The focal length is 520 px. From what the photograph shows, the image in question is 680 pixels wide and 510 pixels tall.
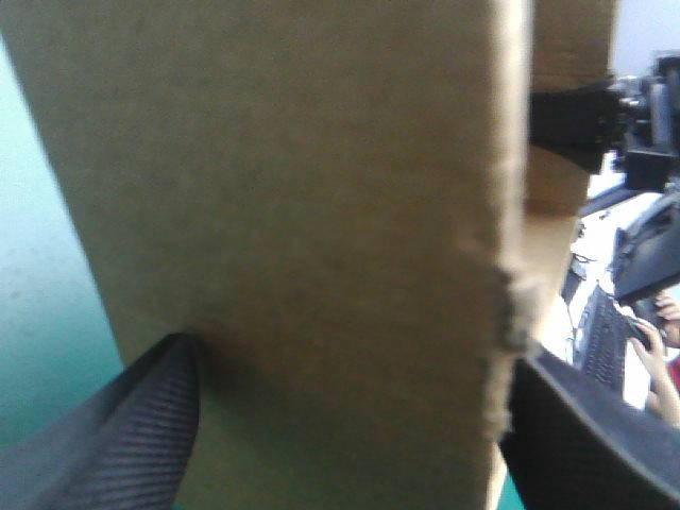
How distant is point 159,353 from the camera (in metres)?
0.103

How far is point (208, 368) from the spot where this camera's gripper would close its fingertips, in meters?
0.033

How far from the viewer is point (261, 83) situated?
8.7 centimetres

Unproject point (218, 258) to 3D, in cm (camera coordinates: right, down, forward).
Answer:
(-2.4, 0.6, 11.0)

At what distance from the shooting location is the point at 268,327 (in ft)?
0.362

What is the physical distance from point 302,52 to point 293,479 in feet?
0.329

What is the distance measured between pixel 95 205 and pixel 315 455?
77 mm

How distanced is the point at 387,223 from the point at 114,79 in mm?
62

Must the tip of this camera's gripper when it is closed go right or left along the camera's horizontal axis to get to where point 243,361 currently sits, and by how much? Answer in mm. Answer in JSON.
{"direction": "left", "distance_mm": 22}

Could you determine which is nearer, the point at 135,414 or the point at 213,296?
the point at 135,414

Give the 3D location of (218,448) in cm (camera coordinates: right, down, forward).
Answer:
(-3.1, 5.8, 14.0)

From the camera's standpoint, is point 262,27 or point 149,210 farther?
point 149,210

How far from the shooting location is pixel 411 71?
0.243 ft

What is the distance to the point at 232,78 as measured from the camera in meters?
0.090

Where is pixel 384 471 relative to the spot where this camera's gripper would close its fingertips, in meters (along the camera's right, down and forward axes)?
(0.009, 0.019, -0.009)

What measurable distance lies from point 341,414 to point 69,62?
0.092 m

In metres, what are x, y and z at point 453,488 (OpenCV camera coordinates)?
(0.023, 0.050, 0.103)

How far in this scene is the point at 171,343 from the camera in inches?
4.22

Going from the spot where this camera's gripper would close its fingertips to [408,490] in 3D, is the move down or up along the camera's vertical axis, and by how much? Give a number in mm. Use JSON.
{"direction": "down", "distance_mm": 22}

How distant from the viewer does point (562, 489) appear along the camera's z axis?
8.4 cm

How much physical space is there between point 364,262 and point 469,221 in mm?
20

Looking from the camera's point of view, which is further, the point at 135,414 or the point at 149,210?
the point at 149,210

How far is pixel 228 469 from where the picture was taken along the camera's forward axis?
14.2 centimetres

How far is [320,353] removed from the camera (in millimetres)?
105

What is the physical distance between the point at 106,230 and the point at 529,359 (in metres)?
0.098
